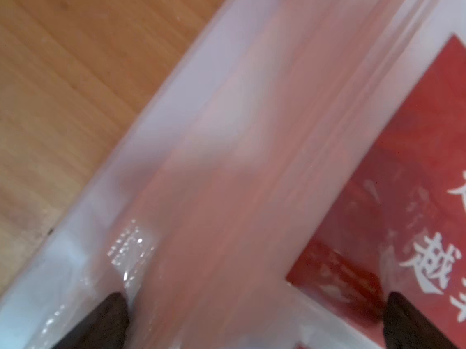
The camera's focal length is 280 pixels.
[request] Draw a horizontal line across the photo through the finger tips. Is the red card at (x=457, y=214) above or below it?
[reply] above
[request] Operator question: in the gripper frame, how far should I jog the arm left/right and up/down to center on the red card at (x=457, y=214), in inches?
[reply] right 2.9 / up 1.0
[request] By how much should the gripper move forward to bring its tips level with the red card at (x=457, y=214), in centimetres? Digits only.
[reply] 1.7
